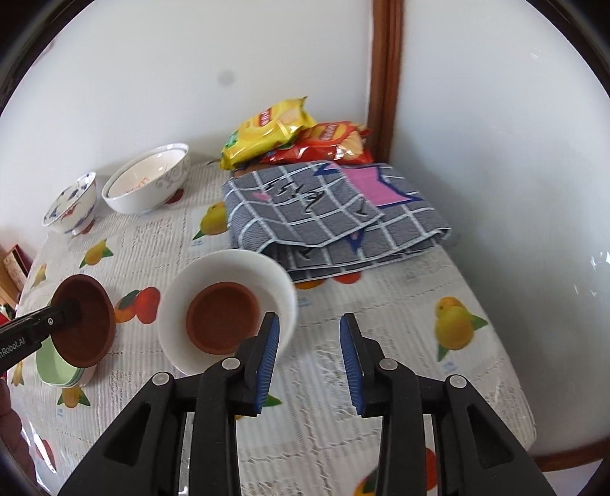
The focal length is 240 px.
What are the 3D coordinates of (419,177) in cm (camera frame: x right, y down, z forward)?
(24.8, -18.6, 46.6)

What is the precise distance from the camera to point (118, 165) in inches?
15.64

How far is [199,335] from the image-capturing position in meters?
0.181

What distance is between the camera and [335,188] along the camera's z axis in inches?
12.33

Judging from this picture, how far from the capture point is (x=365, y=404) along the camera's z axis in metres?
0.065

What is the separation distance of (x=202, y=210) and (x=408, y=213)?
30.0 cm

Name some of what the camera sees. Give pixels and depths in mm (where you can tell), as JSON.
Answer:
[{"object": "green plate", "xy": [57, 368]}, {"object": "white bowl", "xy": [275, 282], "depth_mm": 202}, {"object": "grey checked cloth", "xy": [336, 218], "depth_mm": 288}, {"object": "red chip bag", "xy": [328, 143], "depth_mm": 364}, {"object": "yellow chip bag", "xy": [271, 128], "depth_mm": 349}]

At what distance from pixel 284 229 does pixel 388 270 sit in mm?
130

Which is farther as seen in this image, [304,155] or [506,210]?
[304,155]

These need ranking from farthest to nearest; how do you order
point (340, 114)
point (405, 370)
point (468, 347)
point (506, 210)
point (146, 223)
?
point (340, 114), point (146, 223), point (506, 210), point (468, 347), point (405, 370)

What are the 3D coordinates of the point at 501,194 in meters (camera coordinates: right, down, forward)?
(0.305, -0.105, 0.271)

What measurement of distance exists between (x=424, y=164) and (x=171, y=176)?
1.626ft

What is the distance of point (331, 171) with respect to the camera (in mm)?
318

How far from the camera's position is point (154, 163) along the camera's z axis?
0.403 metres

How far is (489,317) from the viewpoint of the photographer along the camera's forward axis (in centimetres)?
33.7

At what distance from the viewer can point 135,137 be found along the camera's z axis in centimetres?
37.3

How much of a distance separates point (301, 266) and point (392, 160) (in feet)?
1.492

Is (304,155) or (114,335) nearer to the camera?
(114,335)
